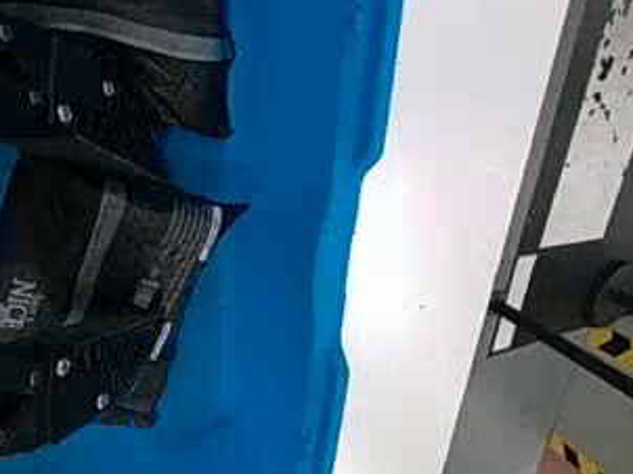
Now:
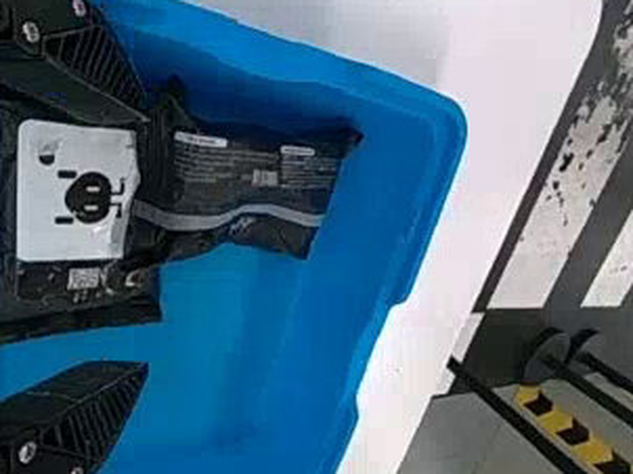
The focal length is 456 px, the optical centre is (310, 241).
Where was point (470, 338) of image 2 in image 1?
[526, 285]
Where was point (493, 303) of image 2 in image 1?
[546, 241]
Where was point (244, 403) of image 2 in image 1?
[202, 378]
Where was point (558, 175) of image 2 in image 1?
[598, 85]
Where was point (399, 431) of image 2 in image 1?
[443, 388]
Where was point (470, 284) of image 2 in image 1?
[505, 171]
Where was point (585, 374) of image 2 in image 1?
out of view
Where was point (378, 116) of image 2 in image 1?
out of view
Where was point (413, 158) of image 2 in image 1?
out of view
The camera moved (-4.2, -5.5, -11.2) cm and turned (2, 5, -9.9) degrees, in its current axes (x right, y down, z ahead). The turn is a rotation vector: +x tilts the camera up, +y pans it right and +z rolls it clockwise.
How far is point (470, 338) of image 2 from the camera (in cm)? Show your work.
Same point in image 1: (526, 285)
Lens distortion: small
With the camera's turn undone = (526, 285) rotated by (-2, -5, 9.9) degrees = (469, 331)
Disparity in y = 331 − 338 = -7 px, too small to triangulate
Depth ≈ 189.2 cm
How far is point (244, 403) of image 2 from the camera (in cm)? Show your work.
Same point in image 1: (202, 378)
Lens distortion: small
With the camera's turn undone = (202, 378) rotated by (-2, -5, 9.9) degrees = (133, 374)
Disparity in x = 133 − 244 = -111 px
Pixels from centre = 133 − 310 = -177 px
Depth = (focal length × move right − pixels from centre × move ahead) ÷ disparity = (456 × (-4.2) − (-177) × (-11.2)) ÷ (-111) = (-1915.2 − 1982.4) ÷ (-111) = -3897.6 ÷ (-111) = 35.1 cm
